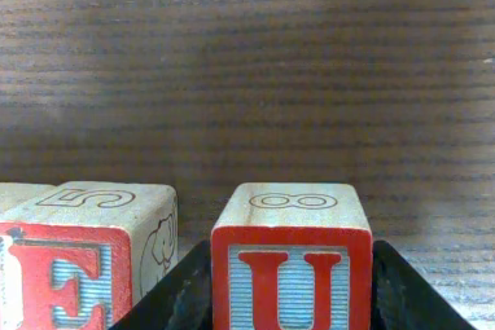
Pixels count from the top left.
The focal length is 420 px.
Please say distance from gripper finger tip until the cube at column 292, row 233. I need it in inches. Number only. 0.8
